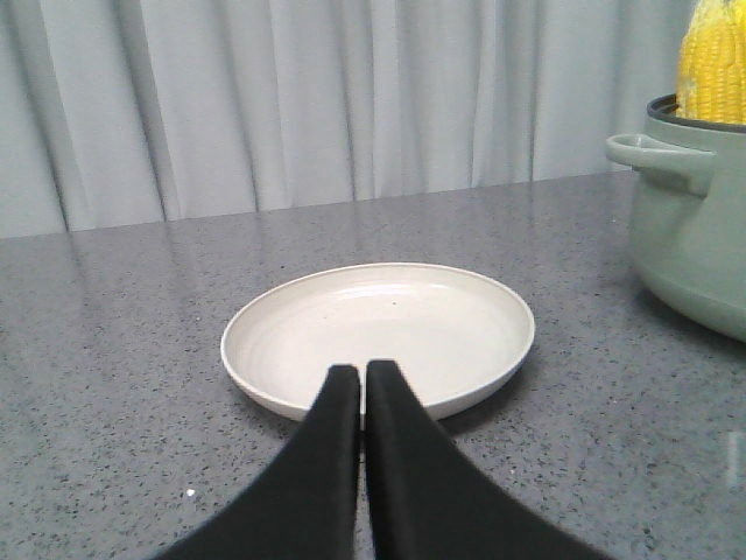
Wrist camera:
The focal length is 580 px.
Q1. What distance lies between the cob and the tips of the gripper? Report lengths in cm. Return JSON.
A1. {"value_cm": 38.0}

